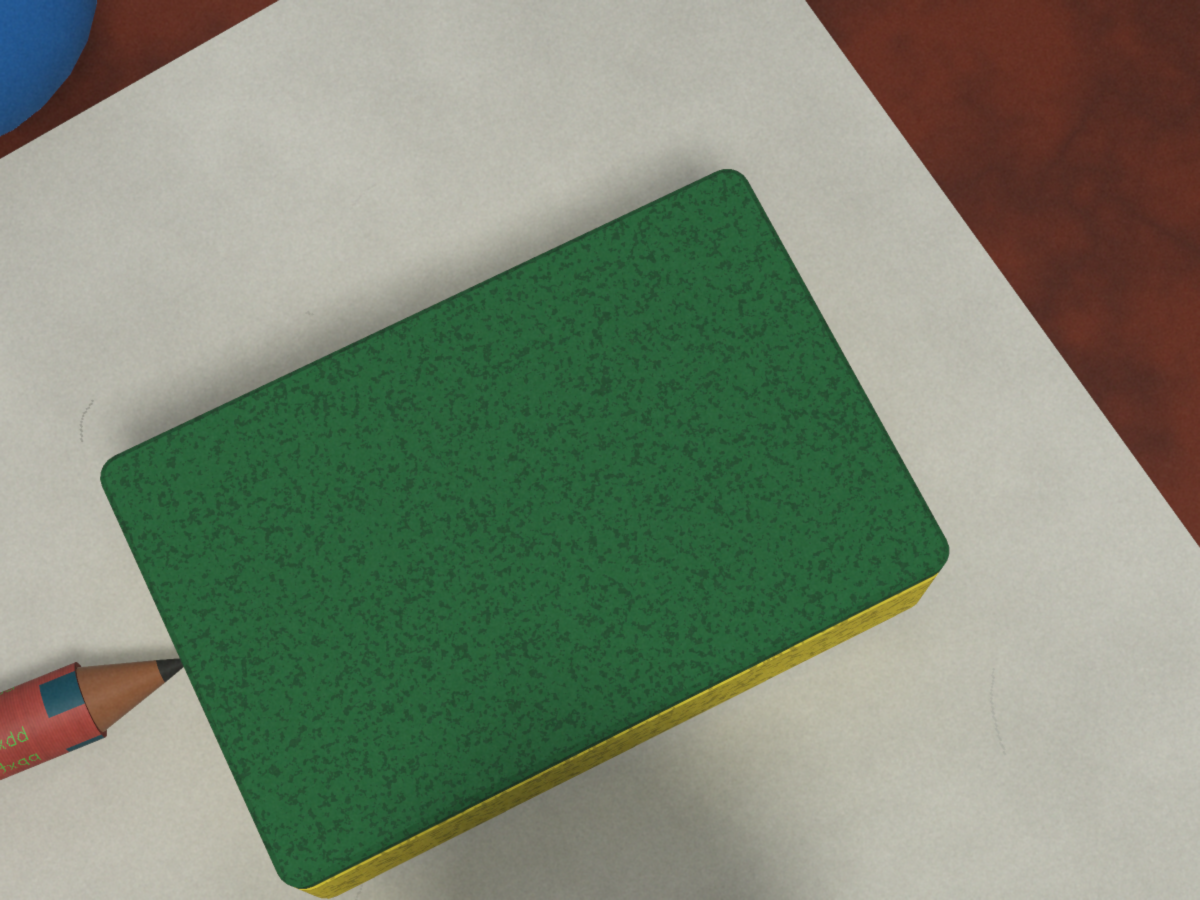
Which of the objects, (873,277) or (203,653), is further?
(873,277)

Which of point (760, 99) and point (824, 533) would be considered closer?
point (824, 533)

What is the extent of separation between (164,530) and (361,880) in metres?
0.065

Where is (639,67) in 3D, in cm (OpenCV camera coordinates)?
(0.7, -6.9, 38.8)

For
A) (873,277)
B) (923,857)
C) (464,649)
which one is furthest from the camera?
(873,277)

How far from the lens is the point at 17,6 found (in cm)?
34.1

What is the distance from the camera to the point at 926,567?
1.081 ft

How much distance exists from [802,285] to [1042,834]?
0.321 feet

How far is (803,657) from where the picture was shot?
35.2cm

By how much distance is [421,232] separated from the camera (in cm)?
38.0

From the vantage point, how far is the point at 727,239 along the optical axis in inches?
13.52

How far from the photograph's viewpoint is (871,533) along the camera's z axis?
1.086 ft

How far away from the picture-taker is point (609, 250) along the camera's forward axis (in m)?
0.343

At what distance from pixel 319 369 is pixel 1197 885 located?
164mm

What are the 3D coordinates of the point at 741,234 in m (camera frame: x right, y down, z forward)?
(0.022, -0.034, 0.344)

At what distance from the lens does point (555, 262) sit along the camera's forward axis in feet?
1.124

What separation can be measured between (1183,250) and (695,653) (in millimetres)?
121

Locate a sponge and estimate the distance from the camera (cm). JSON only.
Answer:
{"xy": [522, 532], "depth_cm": 33.2}
